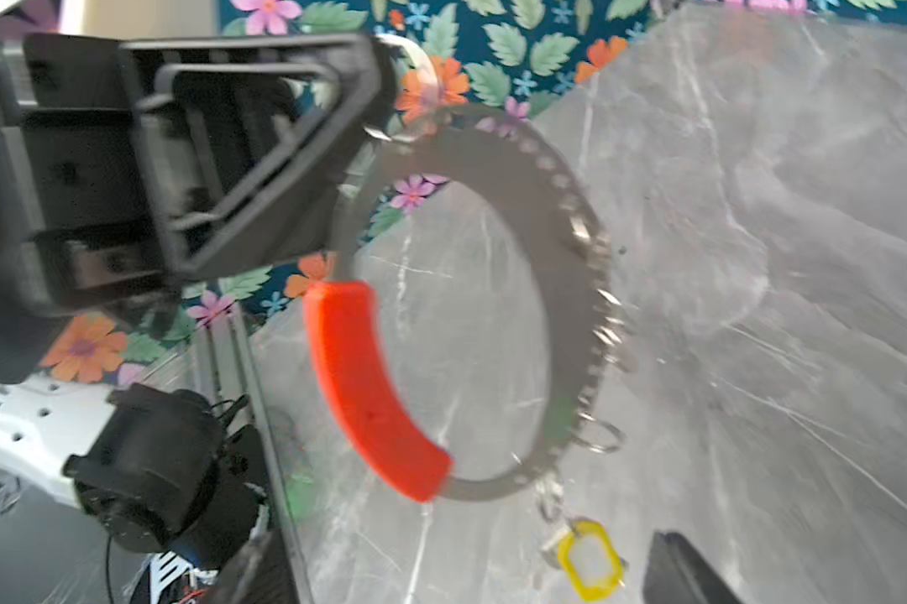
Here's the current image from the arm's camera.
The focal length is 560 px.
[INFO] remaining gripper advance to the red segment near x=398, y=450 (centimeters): 5.2
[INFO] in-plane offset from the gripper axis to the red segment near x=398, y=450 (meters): left: 0.016, then down: 0.030
